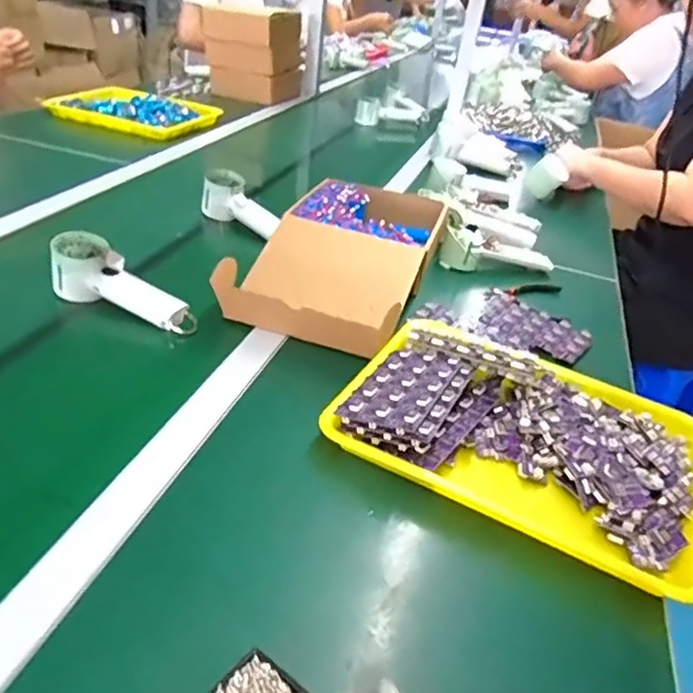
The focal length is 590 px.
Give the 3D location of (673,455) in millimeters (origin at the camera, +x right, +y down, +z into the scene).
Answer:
(307, 102, 558)

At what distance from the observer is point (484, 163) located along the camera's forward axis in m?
1.36

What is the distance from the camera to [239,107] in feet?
5.61

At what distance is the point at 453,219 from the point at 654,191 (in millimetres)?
442

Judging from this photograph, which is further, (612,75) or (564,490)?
(612,75)

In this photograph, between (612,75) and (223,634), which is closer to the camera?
(223,634)

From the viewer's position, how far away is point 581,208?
1.21 metres

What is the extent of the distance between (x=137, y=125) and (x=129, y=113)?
81mm

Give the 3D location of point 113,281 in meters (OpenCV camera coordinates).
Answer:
(-0.274, -0.076, 0.700)

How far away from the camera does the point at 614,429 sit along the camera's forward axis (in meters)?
0.56

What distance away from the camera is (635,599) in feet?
1.49

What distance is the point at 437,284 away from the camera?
895mm

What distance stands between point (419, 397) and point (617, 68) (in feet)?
6.54

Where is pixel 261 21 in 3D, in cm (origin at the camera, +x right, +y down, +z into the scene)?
(-22.3, -85.9, 157.0)

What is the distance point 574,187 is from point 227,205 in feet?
2.43

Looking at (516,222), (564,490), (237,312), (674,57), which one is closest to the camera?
(564,490)

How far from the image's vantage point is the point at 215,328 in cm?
75.8

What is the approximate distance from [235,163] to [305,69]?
0.40m

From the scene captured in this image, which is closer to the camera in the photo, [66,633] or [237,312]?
[66,633]

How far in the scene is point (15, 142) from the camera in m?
1.30

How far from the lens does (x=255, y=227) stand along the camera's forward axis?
0.92 m

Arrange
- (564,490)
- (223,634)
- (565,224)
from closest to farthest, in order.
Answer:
1. (223,634)
2. (564,490)
3. (565,224)

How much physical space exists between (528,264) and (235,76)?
1.15m
